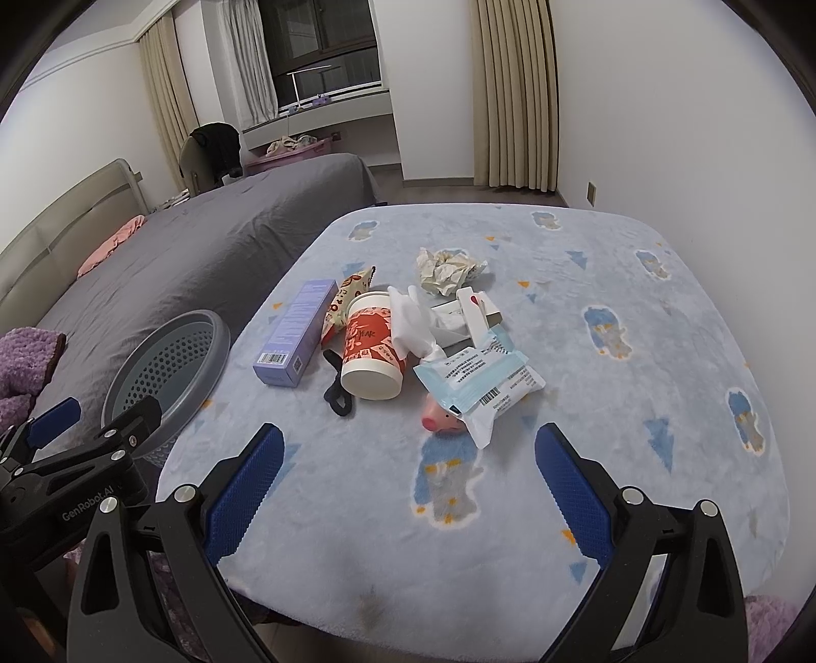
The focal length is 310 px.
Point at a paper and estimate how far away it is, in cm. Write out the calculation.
Position in the image: (446, 270)
Edges: (418, 271), (479, 274)
Size in the image = √((479 - 418)² + (274 - 271)²) = 61 px
Real size ≈ 7.5 cm
Depth = focal length × real size / size in the image = 310 × 7.5 / 61 = 38.1 cm
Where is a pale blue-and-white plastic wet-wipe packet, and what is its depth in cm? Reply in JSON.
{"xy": [483, 381], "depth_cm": 22.4}
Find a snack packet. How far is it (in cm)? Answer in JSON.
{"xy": [358, 284], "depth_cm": 37.1}
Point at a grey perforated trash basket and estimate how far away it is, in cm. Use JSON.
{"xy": [177, 364], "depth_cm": 46.0}
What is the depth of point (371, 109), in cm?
178.5
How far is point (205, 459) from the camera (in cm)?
25.5
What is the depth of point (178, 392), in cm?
47.0
